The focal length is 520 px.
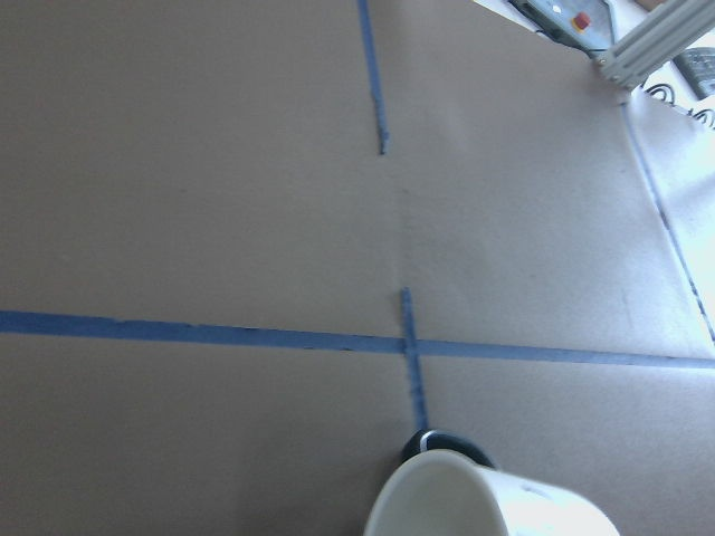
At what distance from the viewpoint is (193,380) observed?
0.804 feet

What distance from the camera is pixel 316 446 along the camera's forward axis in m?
0.264

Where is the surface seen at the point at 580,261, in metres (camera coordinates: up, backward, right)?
(0.007, -0.460, 0.198)

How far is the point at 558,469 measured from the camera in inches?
13.51

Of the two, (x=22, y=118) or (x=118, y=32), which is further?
(x=118, y=32)

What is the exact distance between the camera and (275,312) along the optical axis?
28.2 centimetres

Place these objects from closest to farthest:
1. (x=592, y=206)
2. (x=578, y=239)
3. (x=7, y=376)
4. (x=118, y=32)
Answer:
(x=7, y=376) < (x=118, y=32) < (x=578, y=239) < (x=592, y=206)

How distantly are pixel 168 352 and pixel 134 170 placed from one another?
0.101 m

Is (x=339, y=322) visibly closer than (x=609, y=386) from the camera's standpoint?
Yes

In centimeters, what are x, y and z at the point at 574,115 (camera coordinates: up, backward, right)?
(17.1, -57.3, 24.0)

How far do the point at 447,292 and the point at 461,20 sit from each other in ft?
1.048

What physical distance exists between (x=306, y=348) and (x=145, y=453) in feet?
0.311

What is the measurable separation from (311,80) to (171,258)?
0.592ft

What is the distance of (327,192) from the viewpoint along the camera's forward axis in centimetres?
33.8

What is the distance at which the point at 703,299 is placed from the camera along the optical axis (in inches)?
21.83

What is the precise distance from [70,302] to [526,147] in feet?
1.344

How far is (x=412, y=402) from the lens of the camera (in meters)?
0.305

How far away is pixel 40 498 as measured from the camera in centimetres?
19.7

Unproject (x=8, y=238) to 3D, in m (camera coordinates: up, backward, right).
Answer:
(0.014, -0.229, -0.155)

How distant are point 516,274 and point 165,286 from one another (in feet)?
0.869

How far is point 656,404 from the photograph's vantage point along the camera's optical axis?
0.432 m

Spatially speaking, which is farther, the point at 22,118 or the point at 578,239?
the point at 578,239

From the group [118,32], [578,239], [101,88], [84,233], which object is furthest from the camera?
[578,239]
